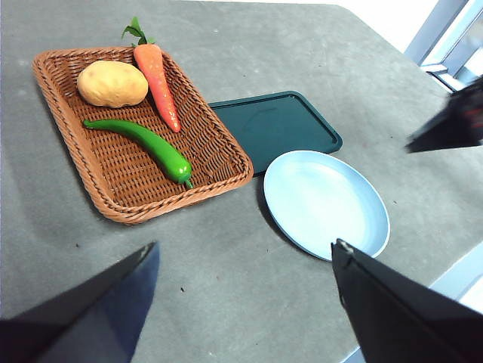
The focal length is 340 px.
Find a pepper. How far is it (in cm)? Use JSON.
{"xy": [142, 139], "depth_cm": 44.9}
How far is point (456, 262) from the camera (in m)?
0.54
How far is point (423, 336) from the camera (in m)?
0.08
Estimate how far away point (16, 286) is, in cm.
33.0
